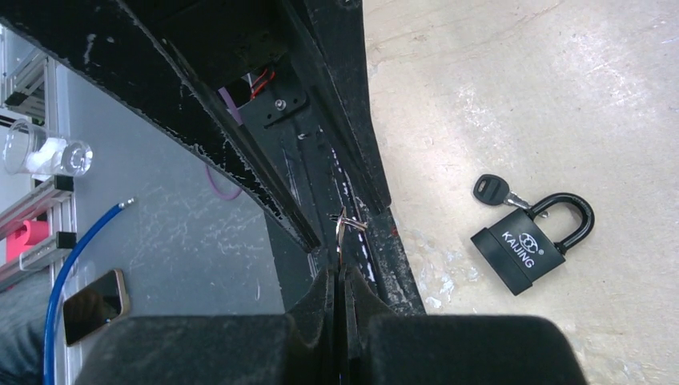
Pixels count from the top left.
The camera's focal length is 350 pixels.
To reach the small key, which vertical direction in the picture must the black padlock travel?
up
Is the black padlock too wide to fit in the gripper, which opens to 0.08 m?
no
